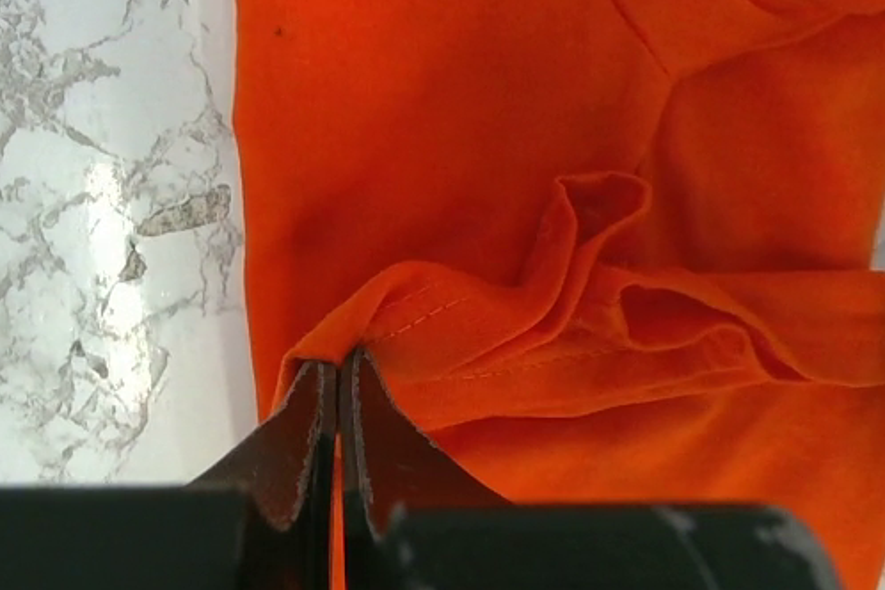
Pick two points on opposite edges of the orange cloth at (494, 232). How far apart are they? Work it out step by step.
True size ≈ 17.7 cm
Opposite edges: (247, 232), (873, 232)
Size in pixels = 873 - 247 = 626 px
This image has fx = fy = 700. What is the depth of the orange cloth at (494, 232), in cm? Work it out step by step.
Distance from the camera = focal length * true size / size in pixels = 700 * 17.7 / 626 = 19.8 cm
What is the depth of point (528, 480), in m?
0.199
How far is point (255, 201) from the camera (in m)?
0.182
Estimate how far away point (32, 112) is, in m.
0.178
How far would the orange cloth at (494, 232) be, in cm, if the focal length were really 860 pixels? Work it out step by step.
Distance from the camera = focal length * true size / size in pixels = 860 * 17.7 / 626 = 24.3 cm
